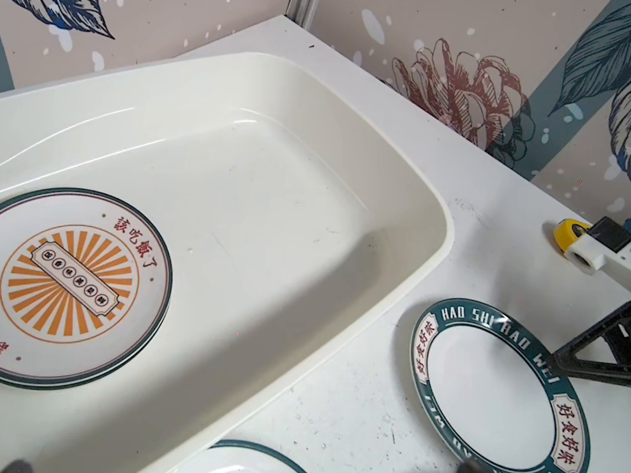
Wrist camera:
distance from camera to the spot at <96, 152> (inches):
17
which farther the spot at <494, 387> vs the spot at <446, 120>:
spot at <446, 120>
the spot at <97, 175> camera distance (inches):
17
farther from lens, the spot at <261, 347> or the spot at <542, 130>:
spot at <542, 130>
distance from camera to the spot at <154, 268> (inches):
15
